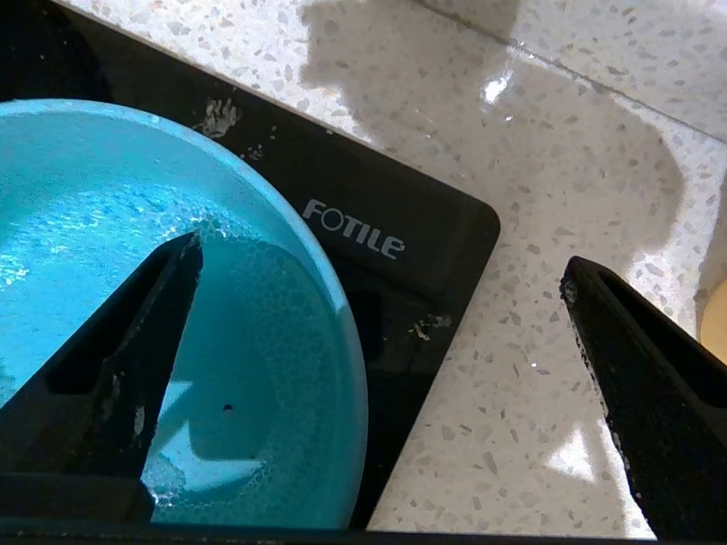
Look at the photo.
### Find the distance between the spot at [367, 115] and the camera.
166 mm.

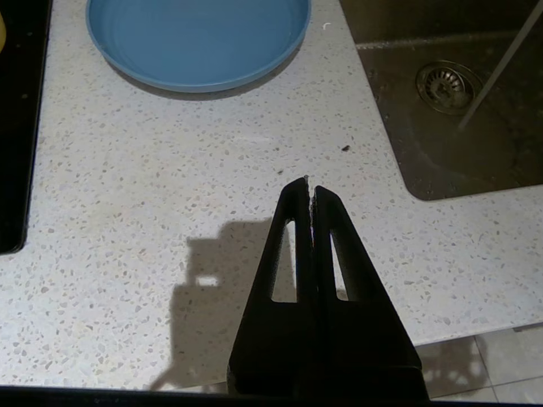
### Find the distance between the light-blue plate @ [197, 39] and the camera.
335 mm.

